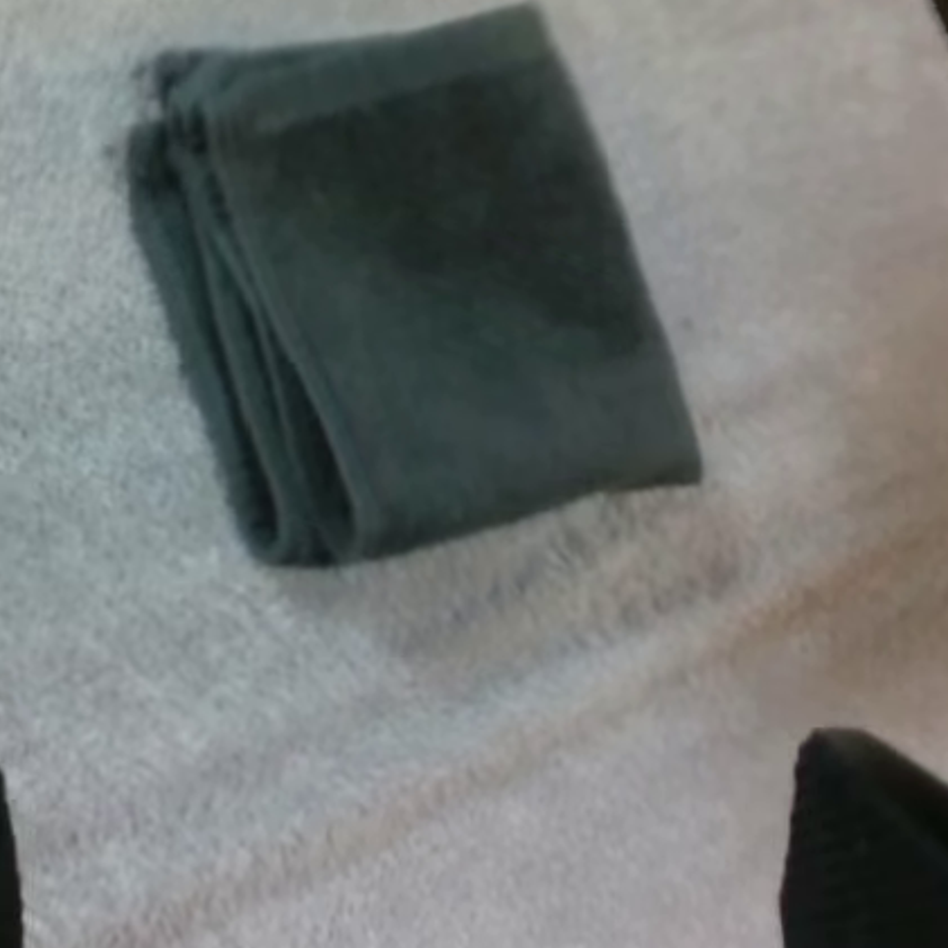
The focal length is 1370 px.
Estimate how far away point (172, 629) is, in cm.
33.0
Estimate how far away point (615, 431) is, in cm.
40.5
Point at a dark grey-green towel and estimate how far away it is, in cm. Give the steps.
Pixel: (381, 221)
Edge pixels: (345, 42), (463, 532)
Size in pixels = sqrt((463 - 345)^2 + (532 - 42)^2) = 504 px
Physical size ≈ 14.7 cm
Distance = focal length * physical size / size in pixels = 1370 * 14.7 / 504 = 40.0 cm
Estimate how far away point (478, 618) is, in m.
0.38
